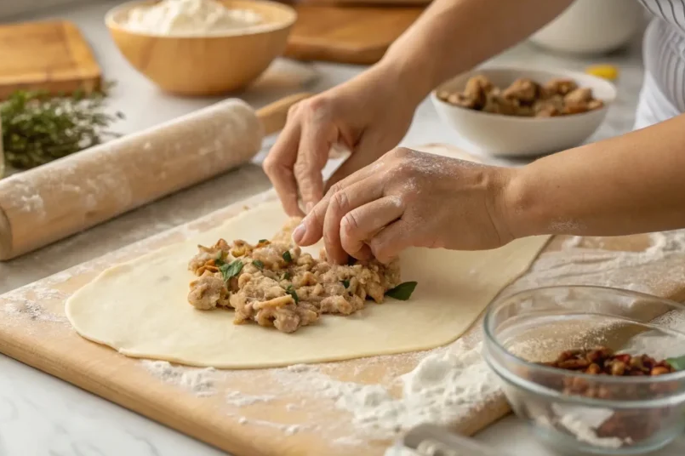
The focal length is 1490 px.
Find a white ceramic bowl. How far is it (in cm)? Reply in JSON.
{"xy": [523, 128], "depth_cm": 127.9}
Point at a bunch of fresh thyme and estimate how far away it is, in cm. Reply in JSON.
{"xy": [51, 126], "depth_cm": 129.3}
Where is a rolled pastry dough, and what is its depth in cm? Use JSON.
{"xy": [215, 340], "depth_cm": 100.8}
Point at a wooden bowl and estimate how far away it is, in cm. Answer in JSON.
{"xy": [204, 50], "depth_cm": 142.6}
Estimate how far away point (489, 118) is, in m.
1.282
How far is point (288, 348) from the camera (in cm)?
99.9
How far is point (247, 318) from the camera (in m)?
1.031
